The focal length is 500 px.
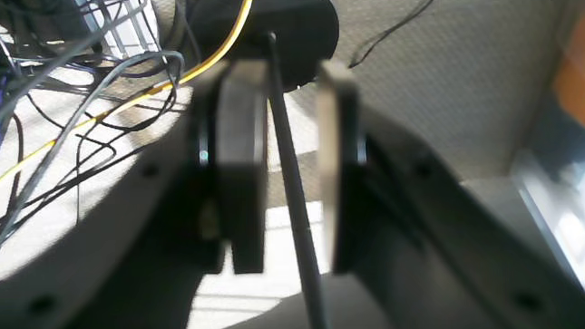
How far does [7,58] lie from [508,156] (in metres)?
0.948

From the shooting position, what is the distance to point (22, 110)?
0.769 meters

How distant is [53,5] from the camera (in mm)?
590

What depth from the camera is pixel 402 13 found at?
75.3 centimetres

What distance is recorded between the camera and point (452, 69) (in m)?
0.857

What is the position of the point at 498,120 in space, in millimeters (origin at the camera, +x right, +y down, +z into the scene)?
(405, -89, 976)

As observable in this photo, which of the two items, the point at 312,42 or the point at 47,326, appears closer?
the point at 47,326

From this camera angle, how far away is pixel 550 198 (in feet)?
3.216

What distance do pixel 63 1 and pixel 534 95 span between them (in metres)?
0.817

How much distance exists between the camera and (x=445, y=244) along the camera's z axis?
69 millimetres

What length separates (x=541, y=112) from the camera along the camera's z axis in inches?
37.35

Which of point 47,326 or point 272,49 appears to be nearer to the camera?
point 47,326

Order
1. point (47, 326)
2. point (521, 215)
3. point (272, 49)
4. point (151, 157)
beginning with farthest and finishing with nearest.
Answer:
point (521, 215) > point (272, 49) > point (151, 157) > point (47, 326)

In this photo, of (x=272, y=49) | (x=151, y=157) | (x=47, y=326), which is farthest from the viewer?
(x=272, y=49)

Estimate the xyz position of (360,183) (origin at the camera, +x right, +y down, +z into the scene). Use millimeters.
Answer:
(12, 3, 91)

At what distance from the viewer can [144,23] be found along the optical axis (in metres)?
0.654

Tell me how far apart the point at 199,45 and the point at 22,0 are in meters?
0.234

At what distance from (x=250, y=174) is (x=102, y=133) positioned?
32.75 inches

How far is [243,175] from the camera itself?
0.297ft

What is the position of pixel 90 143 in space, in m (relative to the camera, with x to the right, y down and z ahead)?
(-0.355, -0.038, 0.867)

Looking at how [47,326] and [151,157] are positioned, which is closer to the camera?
[47,326]

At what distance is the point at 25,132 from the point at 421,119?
27.36 inches
